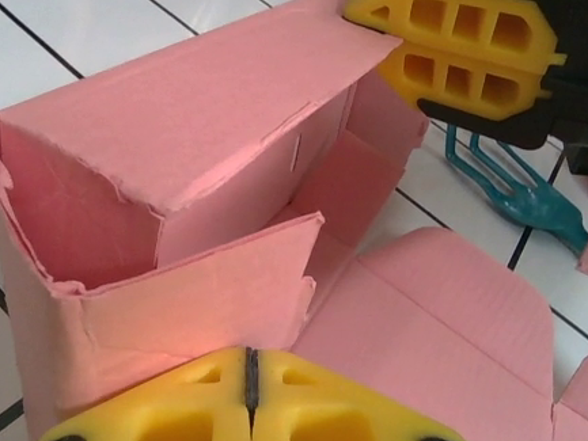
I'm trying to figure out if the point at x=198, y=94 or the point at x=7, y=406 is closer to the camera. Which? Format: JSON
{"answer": "point at x=198, y=94"}
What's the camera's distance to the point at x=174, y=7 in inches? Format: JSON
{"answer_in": 13.5}
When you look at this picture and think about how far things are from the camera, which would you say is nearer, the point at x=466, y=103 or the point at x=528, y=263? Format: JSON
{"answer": "point at x=466, y=103"}
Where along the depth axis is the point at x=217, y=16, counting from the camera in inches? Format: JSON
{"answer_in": 14.1}
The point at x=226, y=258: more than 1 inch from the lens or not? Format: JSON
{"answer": true}
